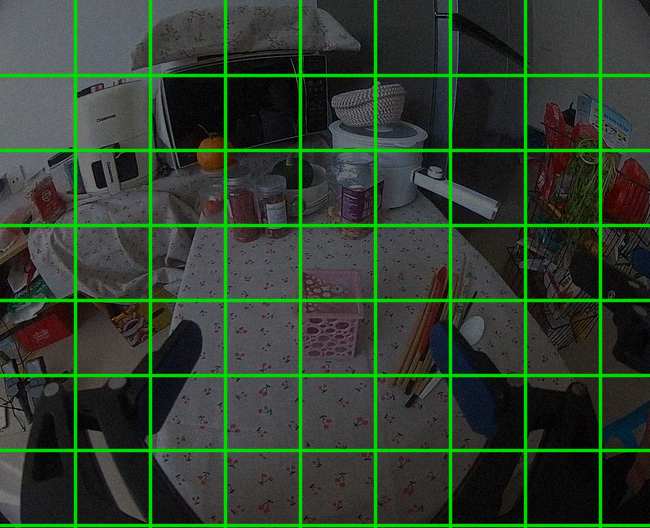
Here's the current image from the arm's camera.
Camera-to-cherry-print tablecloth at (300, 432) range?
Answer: ~0.270 metres
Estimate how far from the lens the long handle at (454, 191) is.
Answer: ~0.504 metres
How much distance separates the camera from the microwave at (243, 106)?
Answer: ~0.569 metres
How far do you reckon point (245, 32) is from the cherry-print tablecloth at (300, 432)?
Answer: ~0.752 metres
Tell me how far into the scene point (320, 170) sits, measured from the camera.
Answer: ~0.611 metres
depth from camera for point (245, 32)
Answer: ~0.429 metres
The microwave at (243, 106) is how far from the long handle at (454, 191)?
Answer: ~0.534 metres
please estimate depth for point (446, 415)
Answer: ~0.272 metres
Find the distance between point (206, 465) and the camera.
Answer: ~0.225 metres
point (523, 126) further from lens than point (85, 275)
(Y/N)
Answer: Y
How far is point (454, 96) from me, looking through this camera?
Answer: ~0.537 metres
